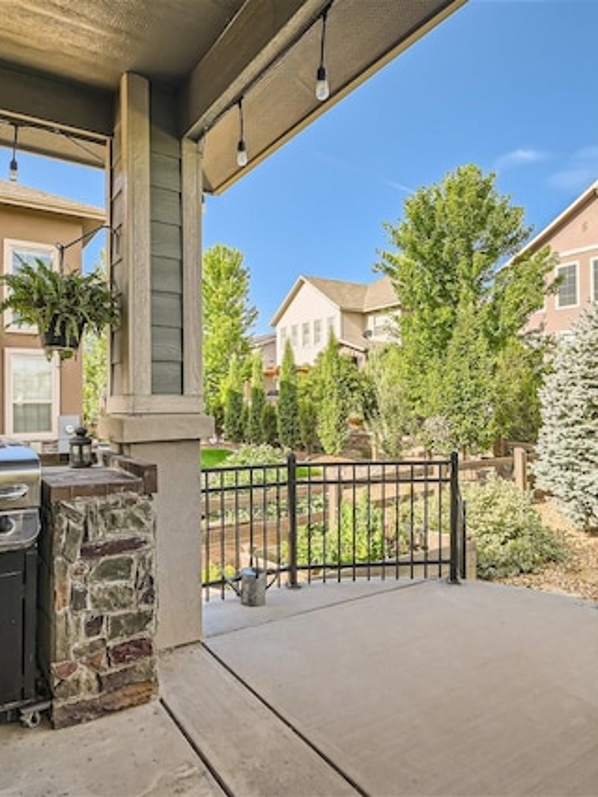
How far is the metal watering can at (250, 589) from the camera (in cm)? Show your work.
Opposite edges: (250, 566), (250, 606)
Real size ≈ 27.9 cm
Apparent size = 606 − 566 = 40 px
Focal length ≈ 510 px
Depth = focal length × real size ÷ apparent size = 510 × 27.9 ÷ 40 = 355.7 cm
